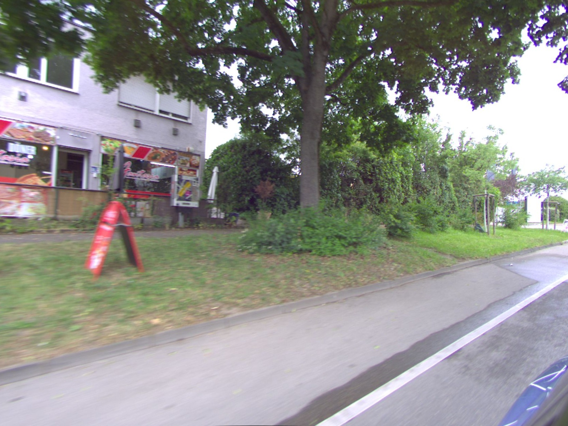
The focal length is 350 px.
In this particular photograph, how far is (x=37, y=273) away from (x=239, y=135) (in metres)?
12.9

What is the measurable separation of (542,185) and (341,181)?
16.2 m

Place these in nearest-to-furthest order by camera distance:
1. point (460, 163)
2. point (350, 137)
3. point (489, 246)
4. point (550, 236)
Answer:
point (489, 246) → point (350, 137) → point (550, 236) → point (460, 163)

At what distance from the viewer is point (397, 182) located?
20000 mm

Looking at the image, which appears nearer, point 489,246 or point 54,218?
point 54,218

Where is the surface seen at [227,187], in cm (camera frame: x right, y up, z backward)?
(-210, 90, -1300)

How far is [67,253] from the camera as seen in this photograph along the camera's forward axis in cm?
577

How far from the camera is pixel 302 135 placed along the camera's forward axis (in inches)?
365

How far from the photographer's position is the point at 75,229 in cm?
920

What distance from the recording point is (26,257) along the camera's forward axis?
5.25 m

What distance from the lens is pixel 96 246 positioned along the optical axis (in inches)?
249

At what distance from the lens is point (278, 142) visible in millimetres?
15783

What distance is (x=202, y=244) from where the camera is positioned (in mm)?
7389

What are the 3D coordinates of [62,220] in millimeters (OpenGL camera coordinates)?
(-6141, -201, -9357)

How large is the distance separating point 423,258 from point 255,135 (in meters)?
9.41

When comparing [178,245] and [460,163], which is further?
[460,163]

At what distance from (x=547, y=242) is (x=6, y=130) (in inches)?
861

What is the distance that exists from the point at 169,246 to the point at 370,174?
15.2 meters

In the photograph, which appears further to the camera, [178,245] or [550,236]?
[550,236]

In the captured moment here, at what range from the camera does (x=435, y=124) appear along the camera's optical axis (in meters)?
25.4

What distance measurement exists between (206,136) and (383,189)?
979cm

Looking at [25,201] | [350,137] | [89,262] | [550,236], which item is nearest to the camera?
[89,262]

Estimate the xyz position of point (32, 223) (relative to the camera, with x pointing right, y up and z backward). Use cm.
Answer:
(-653, -26, -869)
